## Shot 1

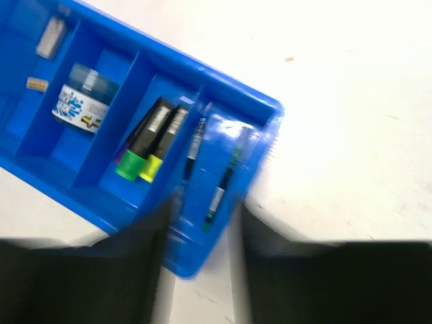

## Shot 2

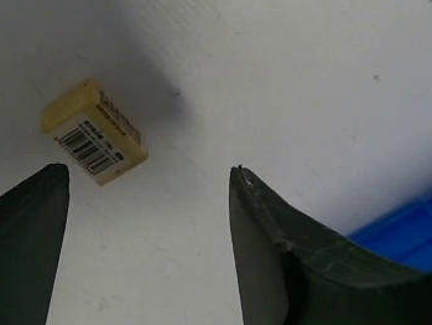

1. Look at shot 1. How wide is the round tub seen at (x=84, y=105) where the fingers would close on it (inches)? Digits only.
2.1
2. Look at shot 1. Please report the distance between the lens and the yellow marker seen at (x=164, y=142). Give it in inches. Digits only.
13.1
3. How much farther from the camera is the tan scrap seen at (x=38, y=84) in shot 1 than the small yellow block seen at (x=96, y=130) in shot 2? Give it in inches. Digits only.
7.3
